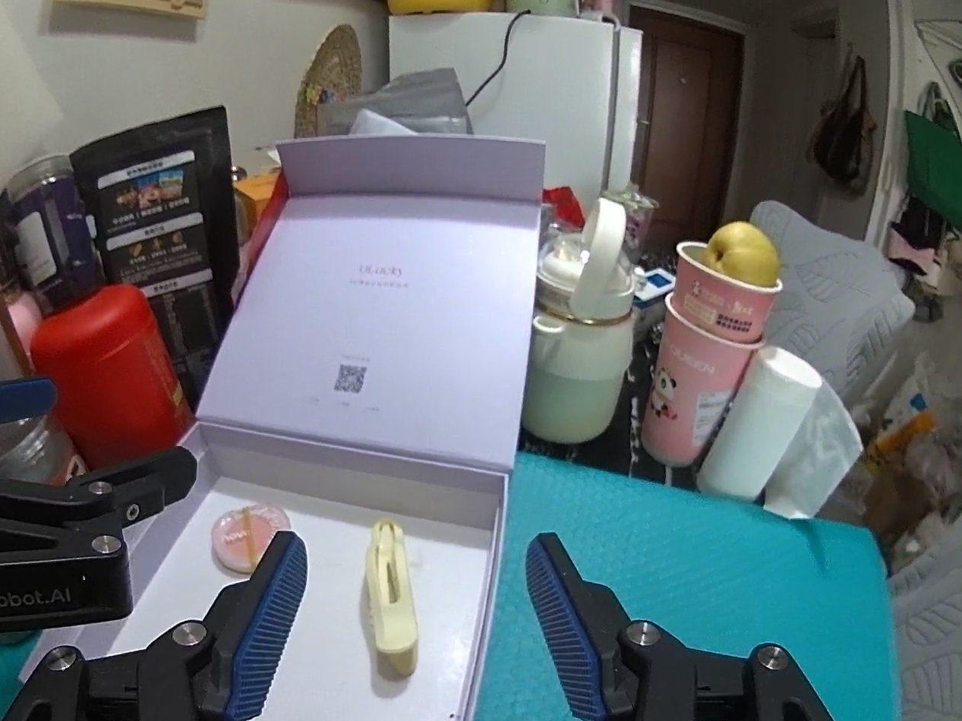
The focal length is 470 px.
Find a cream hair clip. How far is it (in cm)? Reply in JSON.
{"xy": [392, 601], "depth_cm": 23.4}
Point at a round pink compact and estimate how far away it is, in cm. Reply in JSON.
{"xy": [250, 533], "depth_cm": 28.7}
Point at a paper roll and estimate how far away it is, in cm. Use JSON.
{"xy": [761, 423], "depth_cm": 27.8}
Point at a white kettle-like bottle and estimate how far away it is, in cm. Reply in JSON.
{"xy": [578, 339], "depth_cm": 31.3}
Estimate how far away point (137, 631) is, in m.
0.235
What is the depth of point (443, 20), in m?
0.669
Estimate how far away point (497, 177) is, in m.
0.331
